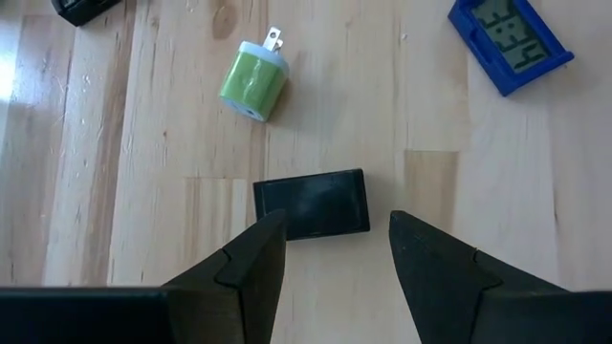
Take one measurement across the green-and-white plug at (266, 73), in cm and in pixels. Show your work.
True size ≈ 3.0 cm
Endpoints: (234, 59), (284, 82)
Size in pixels = sqrt((284 - 234)^2 + (82 - 59)^2) = 55 px
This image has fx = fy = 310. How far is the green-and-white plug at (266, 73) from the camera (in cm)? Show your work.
Depth = focal length * true size / size in pixels = 310 * 3.0 / 55 = 16.9 cm
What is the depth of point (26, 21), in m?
0.224
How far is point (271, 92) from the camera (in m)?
0.173
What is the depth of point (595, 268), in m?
0.166
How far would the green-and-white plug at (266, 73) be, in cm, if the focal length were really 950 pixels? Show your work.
Depth = focal length * true size / size in pixels = 950 * 3.0 / 55 = 51.8 cm
